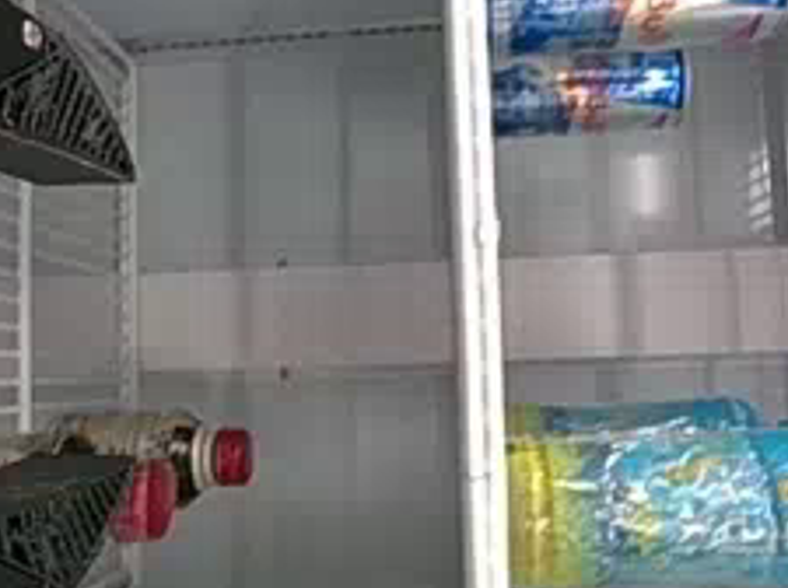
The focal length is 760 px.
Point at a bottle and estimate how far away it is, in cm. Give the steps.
Pixel: (208, 453)
Opposite edges: (59, 420), (249, 480)
Apparent span = sqrt((249 - 59)**2 + (480 - 420)**2) = 199 px
Real span ~ 13.3 cm
Depth = focal length * real span / apparent span = 760 * 13.3 / 199 = 50.8 cm
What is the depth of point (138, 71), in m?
0.665
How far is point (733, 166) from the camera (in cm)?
62.6
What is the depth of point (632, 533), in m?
0.303
